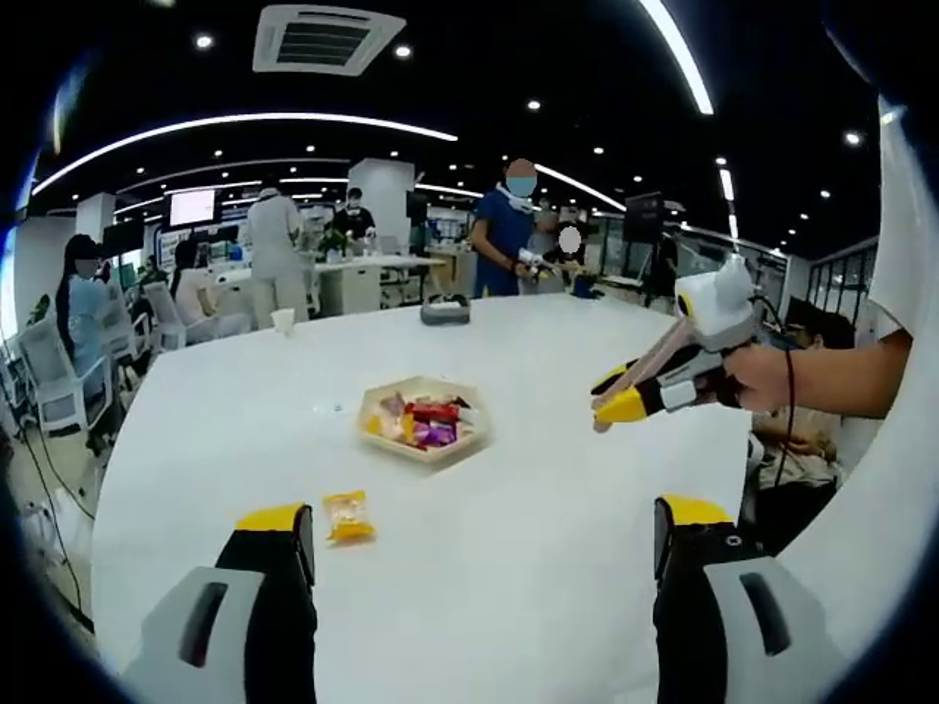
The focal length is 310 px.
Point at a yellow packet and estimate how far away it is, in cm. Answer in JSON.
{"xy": [344, 506], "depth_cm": 29.2}
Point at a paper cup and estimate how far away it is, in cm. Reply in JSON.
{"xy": [282, 316], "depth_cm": 74.7}
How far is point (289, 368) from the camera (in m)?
0.611
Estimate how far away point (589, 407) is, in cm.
57.6
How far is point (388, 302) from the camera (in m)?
4.214
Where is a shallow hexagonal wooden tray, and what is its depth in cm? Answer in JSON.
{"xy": [413, 387], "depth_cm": 55.3}
